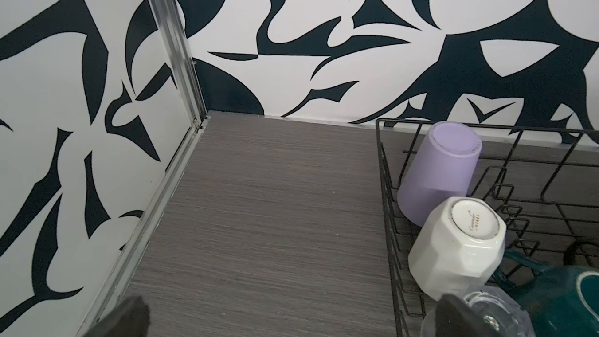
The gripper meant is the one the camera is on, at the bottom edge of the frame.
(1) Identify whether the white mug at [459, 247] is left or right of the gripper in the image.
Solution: From what I can see, right.
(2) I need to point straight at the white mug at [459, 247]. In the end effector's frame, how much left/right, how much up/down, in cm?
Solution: The in-plane displacement from the gripper axis to the white mug at [459, 247] amounts to 16.7 cm right and 12.3 cm down.
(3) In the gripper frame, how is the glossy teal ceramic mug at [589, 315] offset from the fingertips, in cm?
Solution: Go 24.5 cm right, 13.5 cm down and 9.2 cm forward.
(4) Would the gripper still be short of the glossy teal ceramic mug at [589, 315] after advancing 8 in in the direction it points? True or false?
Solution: False.
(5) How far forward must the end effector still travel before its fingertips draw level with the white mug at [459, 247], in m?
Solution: Around 0.151 m to go.
